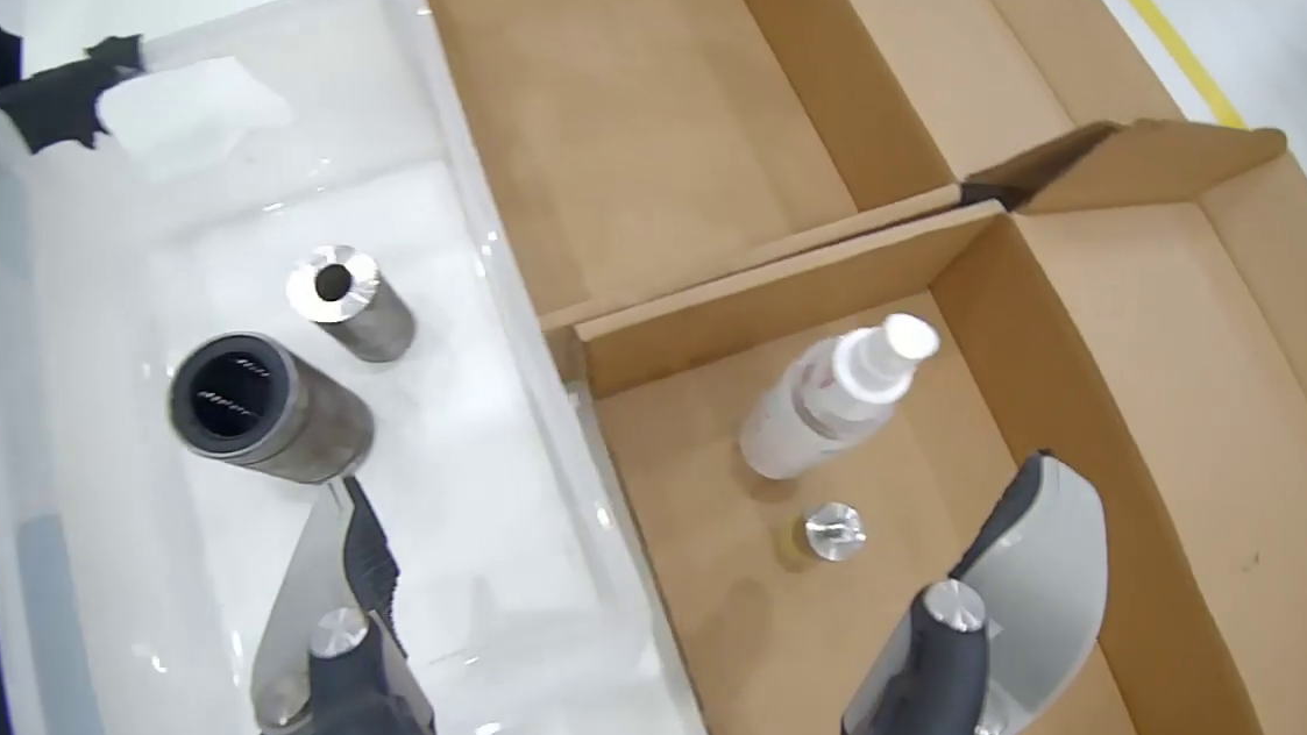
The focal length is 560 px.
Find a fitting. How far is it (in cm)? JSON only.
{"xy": [833, 532], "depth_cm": 26.0}
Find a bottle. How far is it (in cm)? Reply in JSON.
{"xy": [829, 394], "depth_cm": 18.4}
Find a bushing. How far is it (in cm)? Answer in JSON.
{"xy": [349, 302], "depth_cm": 23.9}
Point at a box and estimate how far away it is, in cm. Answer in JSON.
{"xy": [1108, 312], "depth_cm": 25.5}
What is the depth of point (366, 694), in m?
0.074
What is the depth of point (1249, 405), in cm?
27.8
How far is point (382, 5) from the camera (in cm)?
22.8
